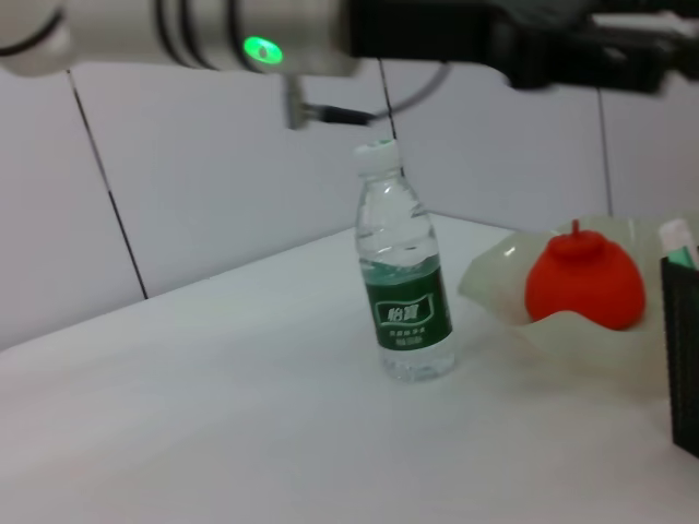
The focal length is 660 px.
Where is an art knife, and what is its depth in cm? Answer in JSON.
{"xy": [678, 238], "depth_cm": 33.7}
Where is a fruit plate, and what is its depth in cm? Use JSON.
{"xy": [492, 278], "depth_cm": 54.8}
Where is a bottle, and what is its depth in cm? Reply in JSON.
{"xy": [405, 288], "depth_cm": 47.7}
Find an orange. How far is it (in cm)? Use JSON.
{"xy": [583, 278], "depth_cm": 49.3}
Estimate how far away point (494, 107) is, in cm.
75.8
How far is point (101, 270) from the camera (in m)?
0.846
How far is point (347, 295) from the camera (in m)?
0.716
